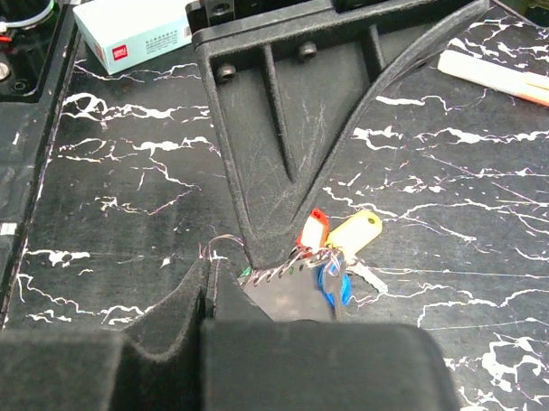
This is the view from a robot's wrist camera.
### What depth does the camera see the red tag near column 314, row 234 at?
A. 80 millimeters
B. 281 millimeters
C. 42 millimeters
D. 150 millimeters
B. 281 millimeters

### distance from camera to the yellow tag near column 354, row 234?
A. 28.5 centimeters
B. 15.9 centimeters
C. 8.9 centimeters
A. 28.5 centimeters

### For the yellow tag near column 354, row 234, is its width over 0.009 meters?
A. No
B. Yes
B. Yes

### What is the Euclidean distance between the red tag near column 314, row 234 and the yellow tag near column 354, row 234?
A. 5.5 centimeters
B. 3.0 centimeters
B. 3.0 centimeters

